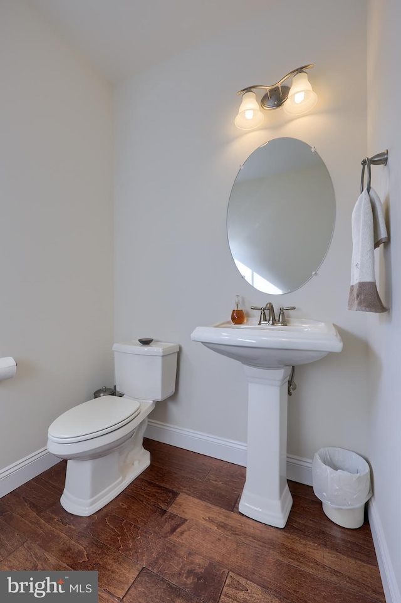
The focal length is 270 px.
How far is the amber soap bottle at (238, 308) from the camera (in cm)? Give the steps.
Endpoints: (238, 295), (238, 325)
Real size ~ 16.7 cm
Size in the image = 325 - 295 = 30 px
Distance from the camera = focal length * real size / size in the image = 270 * 16.7 / 30 = 150.3 cm
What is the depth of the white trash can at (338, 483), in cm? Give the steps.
Endpoints: (341, 448), (342, 527)
Real size ~ 34.5 cm
Size in the image = sqrt((342 - 341)**2 + (527 - 448)**2) = 79 px
Distance from the camera = focal length * real size / size in the image = 270 * 34.5 / 79 = 117.9 cm
